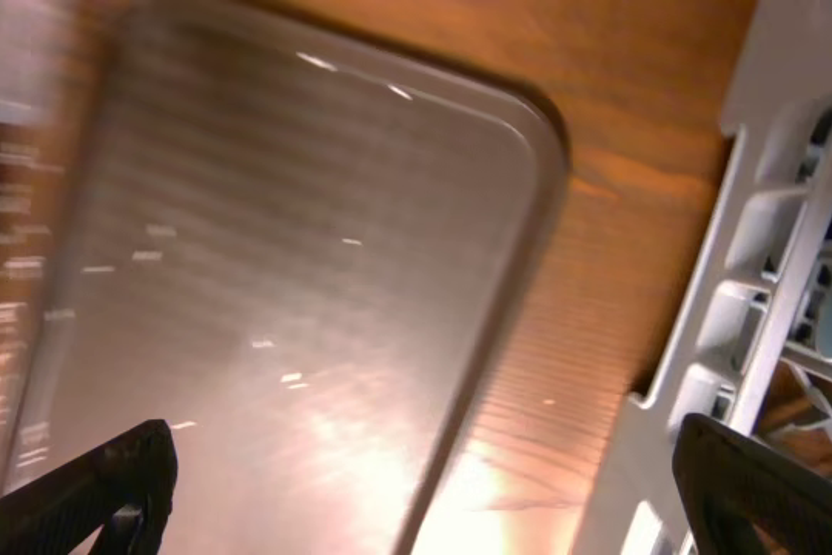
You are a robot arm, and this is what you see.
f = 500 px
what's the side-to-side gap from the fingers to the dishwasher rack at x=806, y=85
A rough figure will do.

156 millimeters right

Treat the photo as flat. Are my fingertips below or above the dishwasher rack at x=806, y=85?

below

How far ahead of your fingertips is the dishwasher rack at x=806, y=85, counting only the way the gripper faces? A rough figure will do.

144 millimeters

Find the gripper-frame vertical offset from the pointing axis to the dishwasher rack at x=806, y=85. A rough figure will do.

58 millimeters up

